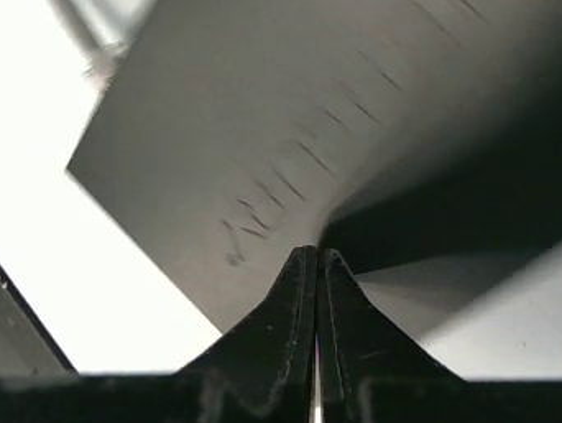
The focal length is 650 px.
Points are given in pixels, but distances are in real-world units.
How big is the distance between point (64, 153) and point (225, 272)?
9.1 centimetres

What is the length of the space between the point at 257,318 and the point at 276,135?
0.186 ft

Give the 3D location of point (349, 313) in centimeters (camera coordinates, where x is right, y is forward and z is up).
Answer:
(1.1, 10.1, -1.6)

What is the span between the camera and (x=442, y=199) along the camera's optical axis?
0.424 feet

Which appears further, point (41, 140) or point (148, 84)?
point (41, 140)

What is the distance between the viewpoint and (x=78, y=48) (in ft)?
0.668

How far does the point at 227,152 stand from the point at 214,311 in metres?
0.055

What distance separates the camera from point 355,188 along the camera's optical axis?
0.140m

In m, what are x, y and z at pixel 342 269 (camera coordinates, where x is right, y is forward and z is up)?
(0.012, 0.126, -0.011)

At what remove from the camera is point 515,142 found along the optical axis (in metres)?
0.116

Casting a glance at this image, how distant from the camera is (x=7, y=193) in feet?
0.874

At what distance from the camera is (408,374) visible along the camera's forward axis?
0.078 meters

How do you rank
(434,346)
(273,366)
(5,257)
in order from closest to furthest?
(273,366), (434,346), (5,257)

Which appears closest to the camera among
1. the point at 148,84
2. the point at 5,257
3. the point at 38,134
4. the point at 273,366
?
the point at 273,366

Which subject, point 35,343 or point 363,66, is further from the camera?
point 35,343

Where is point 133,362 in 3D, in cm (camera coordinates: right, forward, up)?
(-6.2, 27.9, -6.4)

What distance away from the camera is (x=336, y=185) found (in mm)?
143

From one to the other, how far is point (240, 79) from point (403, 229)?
0.049 metres

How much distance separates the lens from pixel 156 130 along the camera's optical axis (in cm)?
16.7

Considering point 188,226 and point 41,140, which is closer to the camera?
point 188,226

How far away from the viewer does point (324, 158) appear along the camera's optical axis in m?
0.141

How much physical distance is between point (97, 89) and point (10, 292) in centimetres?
13.9

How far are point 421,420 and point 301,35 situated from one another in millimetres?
109
